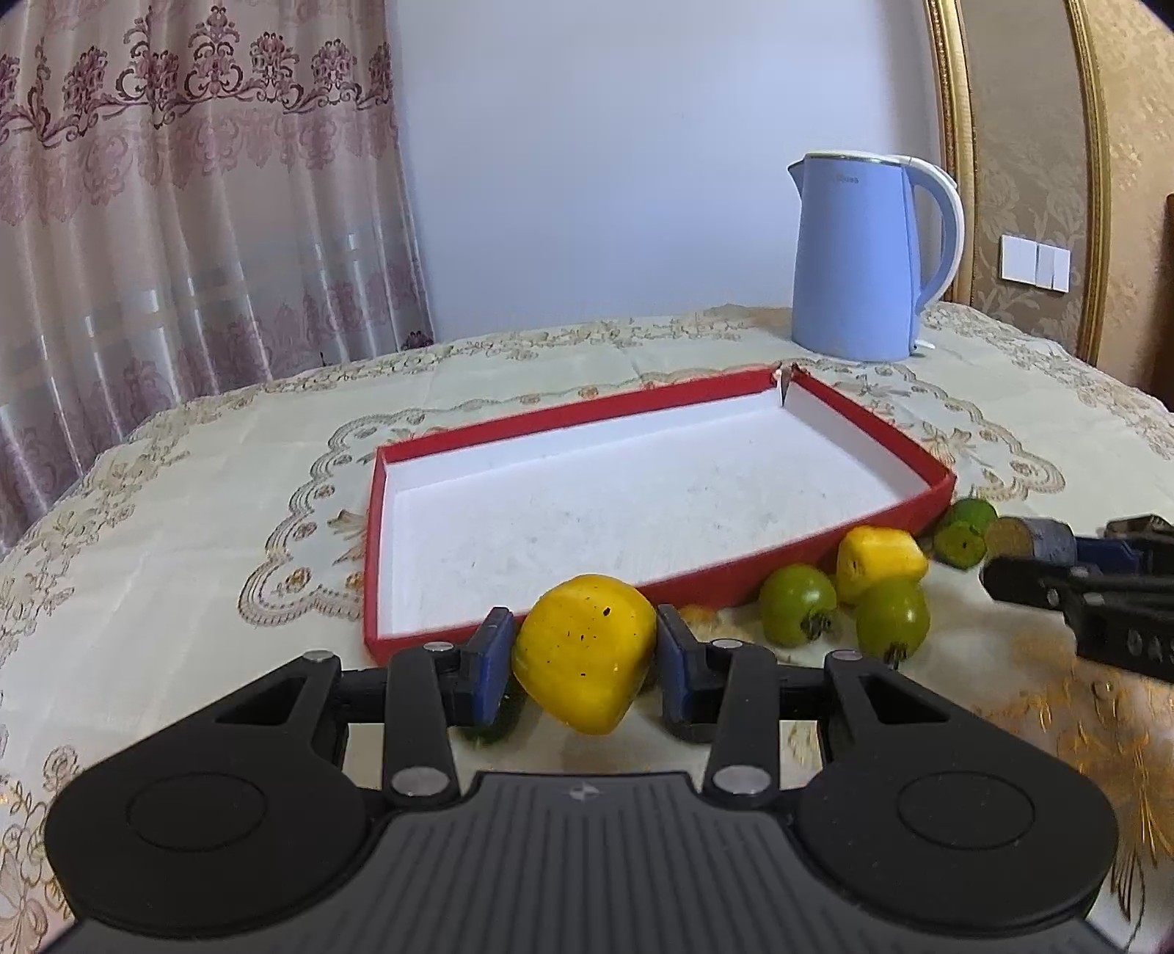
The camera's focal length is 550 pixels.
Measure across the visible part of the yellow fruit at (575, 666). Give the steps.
True size ≈ 4.0 cm
Endpoints: (545, 711), (630, 584)
Apparent size = sqrt((630 - 545)^2 + (711 - 584)^2) = 153 px
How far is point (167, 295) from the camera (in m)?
0.702
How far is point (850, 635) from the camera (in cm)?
21.7
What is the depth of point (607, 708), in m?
0.126
